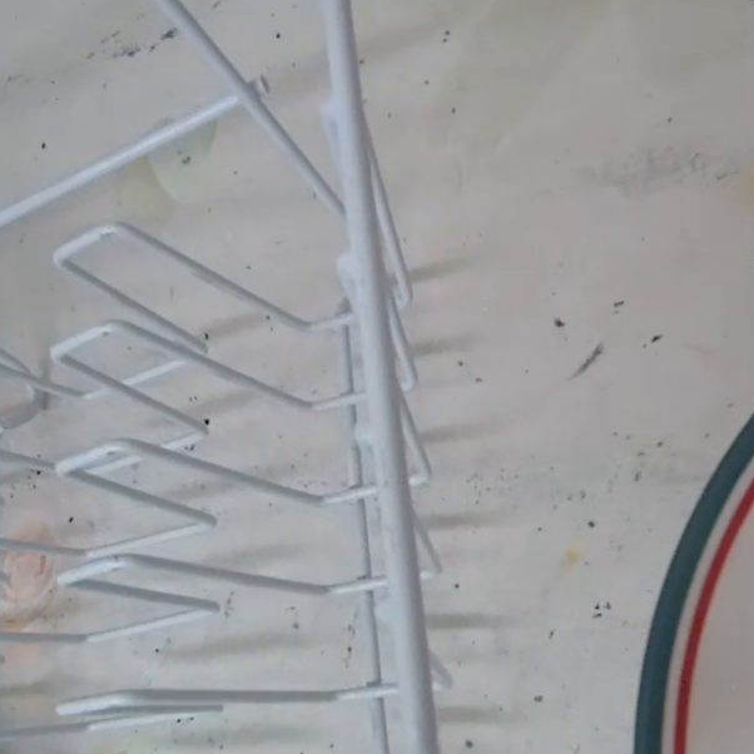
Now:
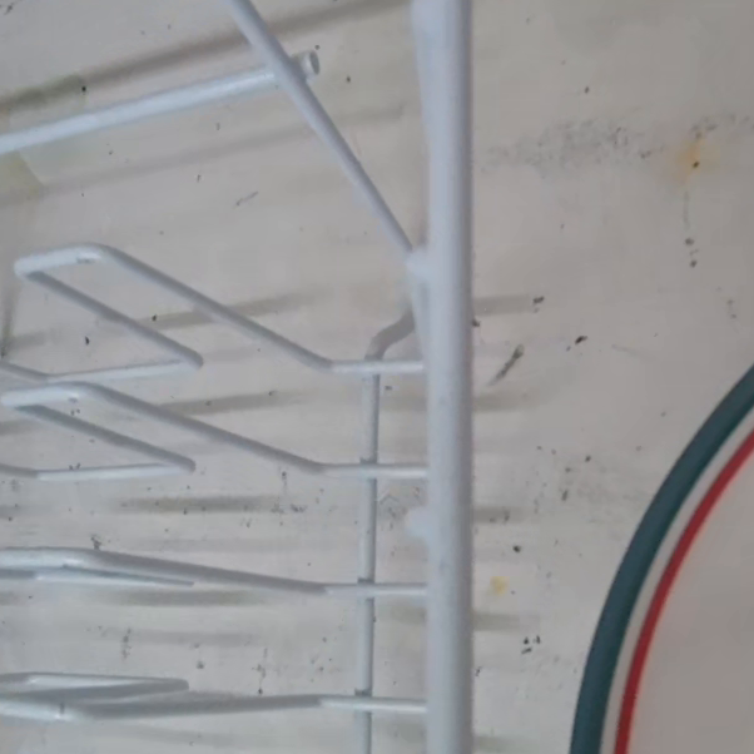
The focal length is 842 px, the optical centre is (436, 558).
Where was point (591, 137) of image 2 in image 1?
[672, 161]
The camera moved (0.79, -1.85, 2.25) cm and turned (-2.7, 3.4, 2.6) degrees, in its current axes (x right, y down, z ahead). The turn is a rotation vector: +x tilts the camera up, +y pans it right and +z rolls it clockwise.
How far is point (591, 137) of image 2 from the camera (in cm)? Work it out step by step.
Same point in image 1: (672, 161)
Lens distortion: small, but non-square pixels can throw off triangulation
Depth: about 20.1 cm
